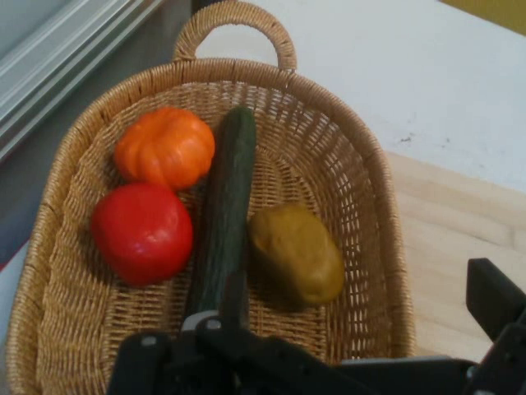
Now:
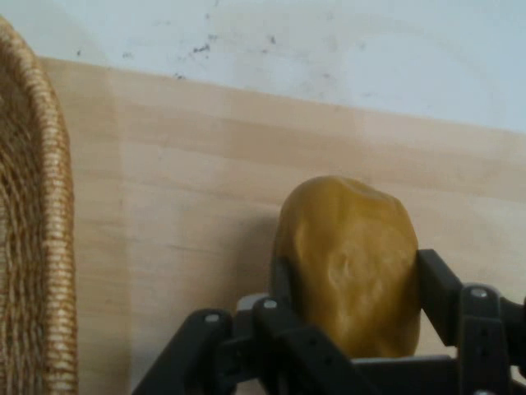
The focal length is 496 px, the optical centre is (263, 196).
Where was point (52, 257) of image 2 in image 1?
[391, 225]
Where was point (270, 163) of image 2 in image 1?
[452, 209]
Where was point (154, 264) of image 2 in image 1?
hidden
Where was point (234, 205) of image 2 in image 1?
[432, 229]
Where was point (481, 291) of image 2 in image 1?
out of view
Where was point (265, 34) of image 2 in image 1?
[443, 136]
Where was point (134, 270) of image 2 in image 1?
hidden
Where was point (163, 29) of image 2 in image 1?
[383, 125]
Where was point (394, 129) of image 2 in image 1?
out of view
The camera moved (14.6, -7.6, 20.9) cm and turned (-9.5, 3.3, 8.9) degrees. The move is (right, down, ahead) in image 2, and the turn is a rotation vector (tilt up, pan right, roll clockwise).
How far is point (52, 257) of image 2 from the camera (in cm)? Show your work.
Same point in image 1: (391, 225)
Lens distortion: small
Corrected for the turn = (391, 225) rotated by (9.5, -3.3, -8.9) degrees = (358, 125)
Disparity in x = 358 - 52 = 306 px
Pixels from centre = 358 - 263 = 95 px
Depth = (focal length * move right - pixels from centre * move ahead) / disparity = (496 * 14.6 - 95 * 20.9) / 306 = (7241.6 - 1985.5) / 306 = 5256.1 / 306 = 17.2 cm
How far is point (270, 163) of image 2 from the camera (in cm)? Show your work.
Same point in image 1: (452, 209)
Lens distortion: small
Corrected for the turn = (452, 209) rotated by (9.5, -3.3, -8.9) degrees = (416, 100)
Disparity in x = 416 - 270 = 146 px
Pixels from centre = 416 - 263 = 153 px
Depth = (focal length * move right - pixels from centre * move ahead) / disparity = (496 * 14.6 - 153 * 20.9) / 146 = (7241.6 - 3197.7) / 146 = 4043.9 / 146 = 27.7 cm
